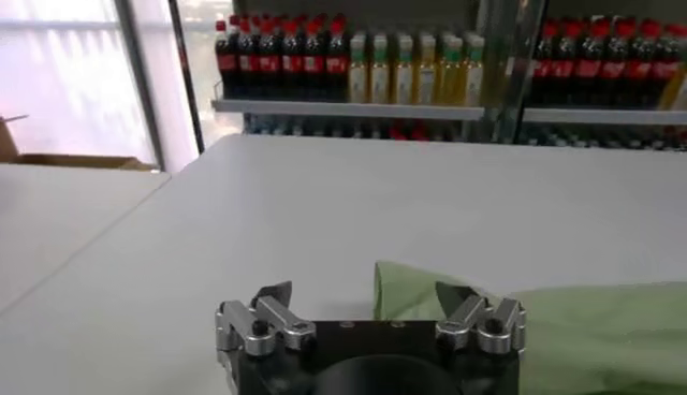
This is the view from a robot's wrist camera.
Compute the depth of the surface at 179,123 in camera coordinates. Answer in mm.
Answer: 1924 mm
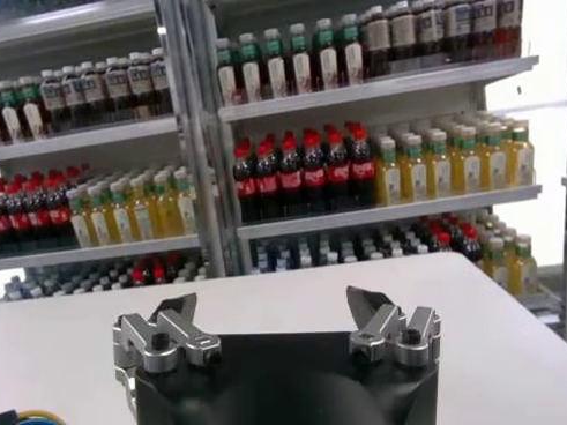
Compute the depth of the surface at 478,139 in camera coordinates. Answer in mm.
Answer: 1114 mm
